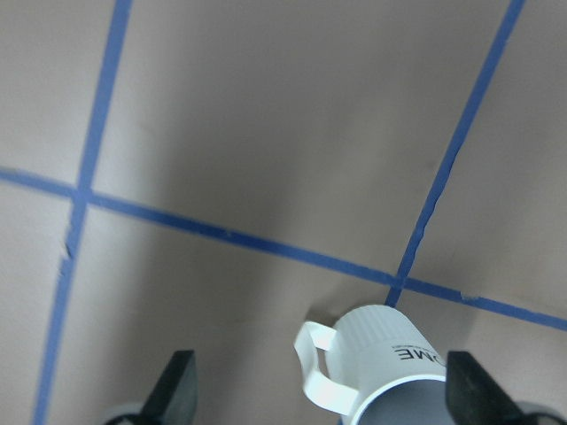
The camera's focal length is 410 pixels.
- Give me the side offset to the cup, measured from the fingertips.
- 0.048 m right
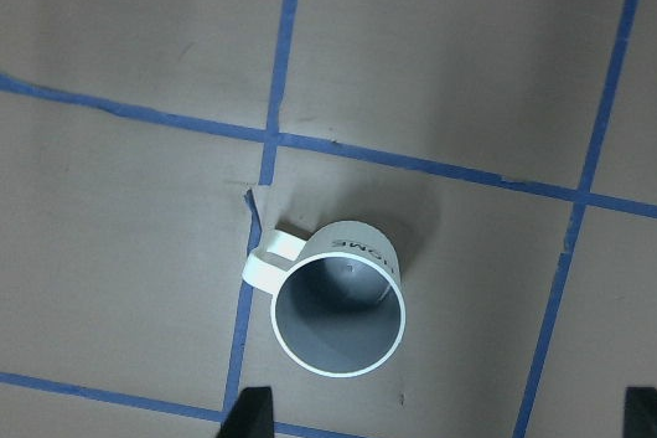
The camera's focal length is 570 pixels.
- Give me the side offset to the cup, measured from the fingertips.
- 0.063 m left
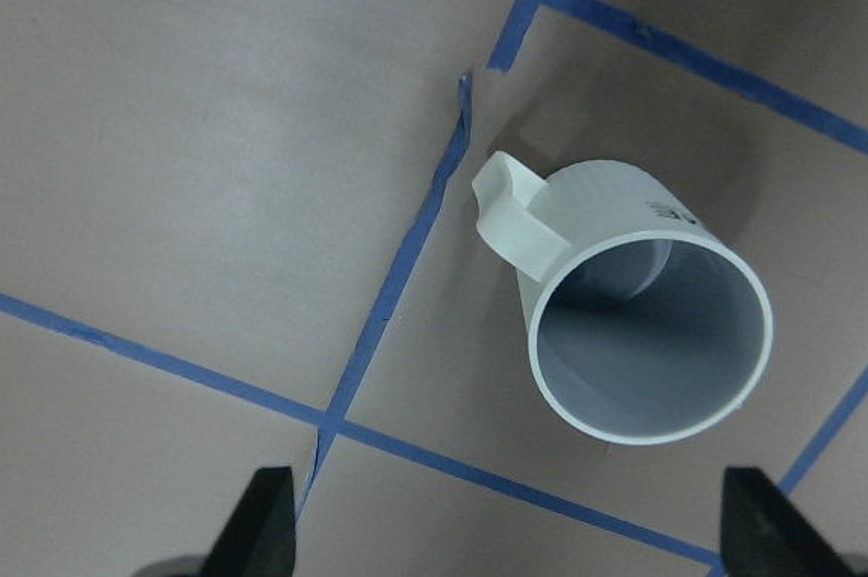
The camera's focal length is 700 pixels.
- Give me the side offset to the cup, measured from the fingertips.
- 0.077 m right
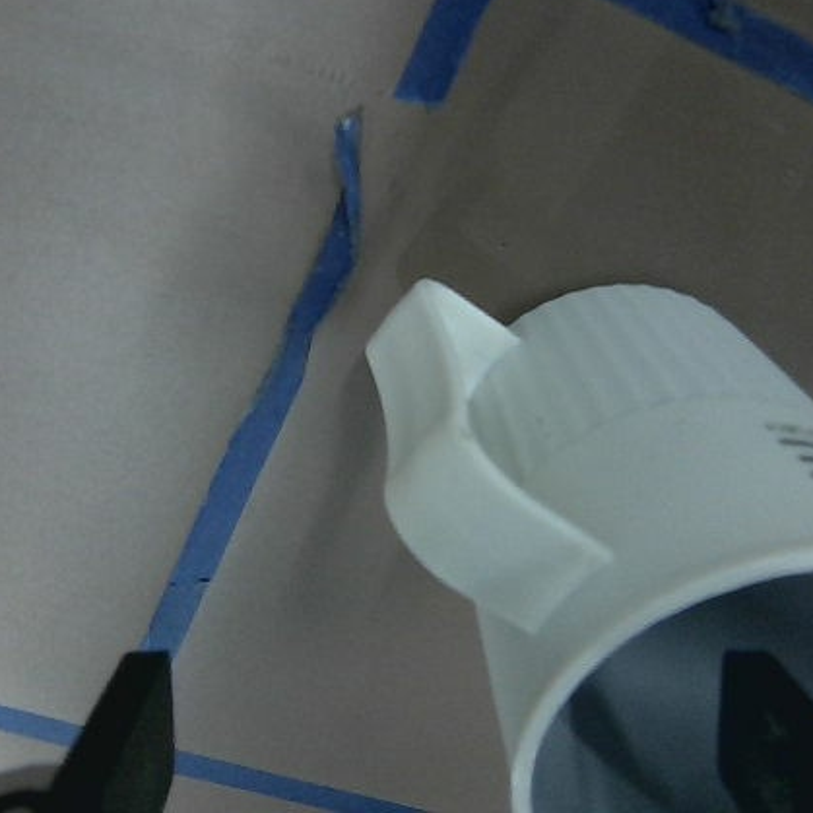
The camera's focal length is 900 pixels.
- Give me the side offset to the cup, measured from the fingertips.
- 0.028 m right
